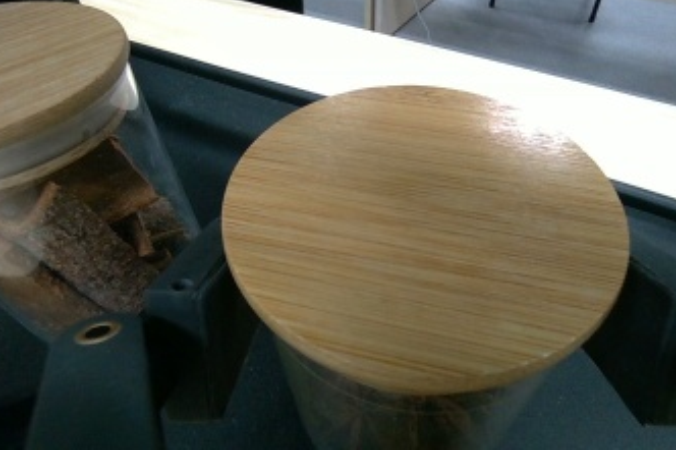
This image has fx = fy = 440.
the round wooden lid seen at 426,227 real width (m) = 0.054
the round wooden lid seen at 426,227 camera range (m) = 0.061
